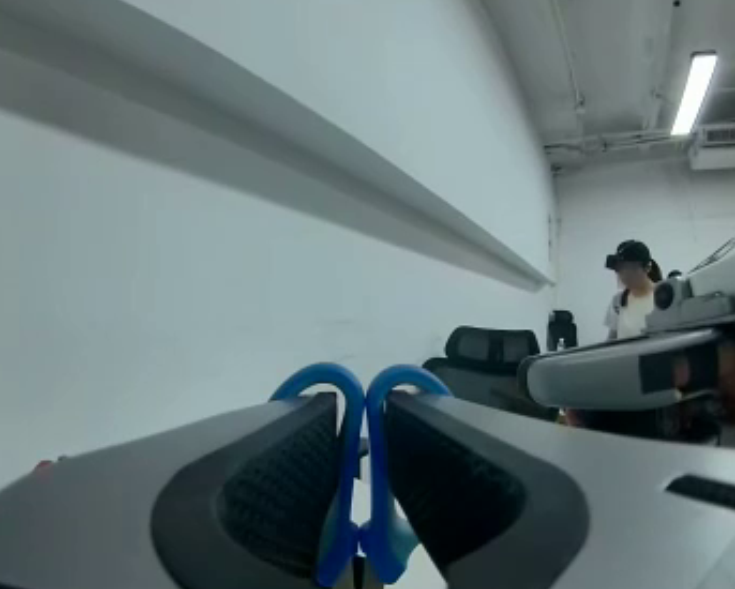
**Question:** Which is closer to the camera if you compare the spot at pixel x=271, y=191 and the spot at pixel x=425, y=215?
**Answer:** spot at pixel x=271, y=191

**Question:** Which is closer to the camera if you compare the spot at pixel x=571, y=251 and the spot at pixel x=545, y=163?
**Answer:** spot at pixel x=545, y=163

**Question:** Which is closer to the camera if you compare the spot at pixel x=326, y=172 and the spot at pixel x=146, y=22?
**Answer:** spot at pixel x=146, y=22

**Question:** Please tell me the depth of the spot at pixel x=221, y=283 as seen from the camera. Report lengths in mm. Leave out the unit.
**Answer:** 580

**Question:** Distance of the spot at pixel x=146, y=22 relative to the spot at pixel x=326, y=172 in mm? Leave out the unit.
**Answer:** 522

